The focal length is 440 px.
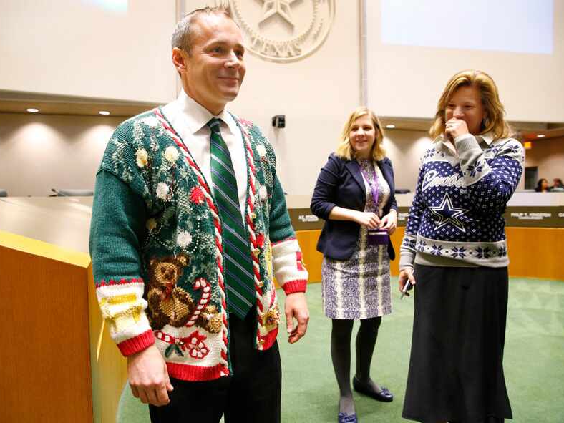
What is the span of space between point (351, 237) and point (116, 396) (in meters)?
1.37

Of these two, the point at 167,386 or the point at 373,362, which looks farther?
the point at 373,362

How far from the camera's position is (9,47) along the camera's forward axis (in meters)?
5.64

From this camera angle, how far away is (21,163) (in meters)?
7.27

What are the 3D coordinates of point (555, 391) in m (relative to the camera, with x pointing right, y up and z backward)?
(1.54, -1.02, -2.48)

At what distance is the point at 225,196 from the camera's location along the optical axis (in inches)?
40.0

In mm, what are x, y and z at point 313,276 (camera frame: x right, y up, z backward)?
(395, -826, -5617)

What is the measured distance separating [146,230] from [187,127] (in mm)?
255

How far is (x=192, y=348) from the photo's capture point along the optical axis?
0.96 m

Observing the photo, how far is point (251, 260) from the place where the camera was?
3.45 feet

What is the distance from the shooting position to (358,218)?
2125 mm

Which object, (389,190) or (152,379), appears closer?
(152,379)

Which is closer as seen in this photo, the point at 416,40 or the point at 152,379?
the point at 152,379

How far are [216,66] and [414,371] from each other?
128 cm

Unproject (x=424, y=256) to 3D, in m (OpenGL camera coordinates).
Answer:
(0.52, -0.17, -1.62)

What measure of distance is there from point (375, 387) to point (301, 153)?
4.81 meters

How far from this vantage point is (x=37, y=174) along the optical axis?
7368 mm

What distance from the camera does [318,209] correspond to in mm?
2250

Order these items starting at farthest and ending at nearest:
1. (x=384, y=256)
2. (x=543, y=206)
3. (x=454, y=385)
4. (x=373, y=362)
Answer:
1. (x=543, y=206)
2. (x=373, y=362)
3. (x=384, y=256)
4. (x=454, y=385)

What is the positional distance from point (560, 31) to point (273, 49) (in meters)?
5.77

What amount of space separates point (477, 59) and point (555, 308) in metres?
5.16

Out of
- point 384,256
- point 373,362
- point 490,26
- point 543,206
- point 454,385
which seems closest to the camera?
point 454,385

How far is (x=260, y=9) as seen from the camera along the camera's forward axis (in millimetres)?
6570
